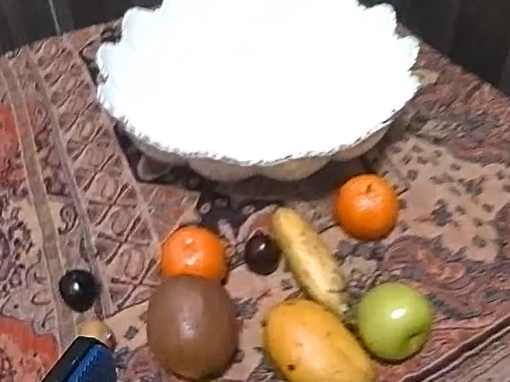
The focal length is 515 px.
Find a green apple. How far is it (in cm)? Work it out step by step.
Pixel: (394, 320)
Edges: (362, 344), (426, 297)
Apparent span = √((426 - 362)² + (344 - 297)²) = 79 px
Physical span ≈ 4.9 cm
Depth = focal length × physical span / apparent span = 515 × 4.9 / 79 = 31.9 cm
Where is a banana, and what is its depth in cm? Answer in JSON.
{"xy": [308, 258], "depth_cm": 34.5}
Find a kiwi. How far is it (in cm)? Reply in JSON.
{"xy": [191, 324], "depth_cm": 28.6}
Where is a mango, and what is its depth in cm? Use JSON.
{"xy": [316, 351], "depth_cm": 29.2}
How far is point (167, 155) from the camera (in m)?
0.368
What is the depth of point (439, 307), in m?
0.348
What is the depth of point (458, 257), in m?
0.378
